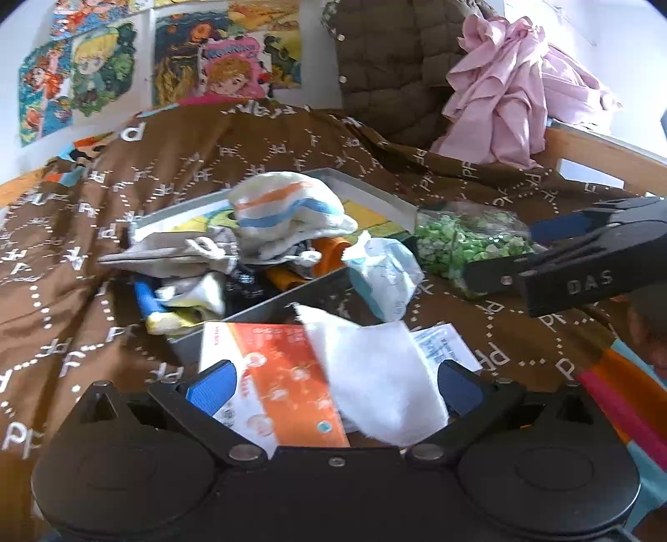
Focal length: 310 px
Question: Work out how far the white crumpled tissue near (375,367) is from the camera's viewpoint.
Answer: 0.184 m

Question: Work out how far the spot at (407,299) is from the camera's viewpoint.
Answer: 0.265 m

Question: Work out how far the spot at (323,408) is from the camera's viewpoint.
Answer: 0.163 m

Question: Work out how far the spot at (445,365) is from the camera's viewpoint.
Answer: 0.131 m

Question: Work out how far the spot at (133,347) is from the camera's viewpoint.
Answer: 0.224 m

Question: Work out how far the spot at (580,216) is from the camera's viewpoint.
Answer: 0.178 m

